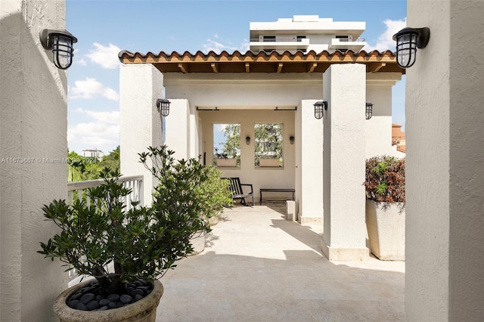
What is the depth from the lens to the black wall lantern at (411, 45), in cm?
167.9
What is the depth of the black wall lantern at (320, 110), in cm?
429.7
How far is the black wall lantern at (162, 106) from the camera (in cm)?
415.2
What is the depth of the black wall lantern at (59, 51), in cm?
162.4
